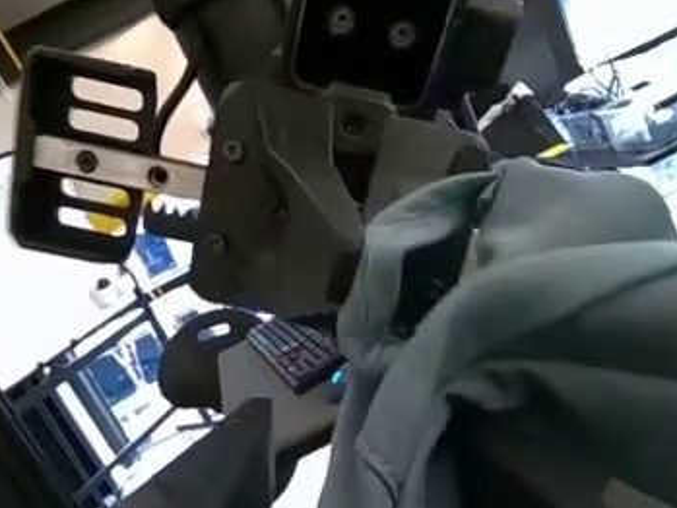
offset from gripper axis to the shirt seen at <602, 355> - Right 3 cm, up 2 cm.
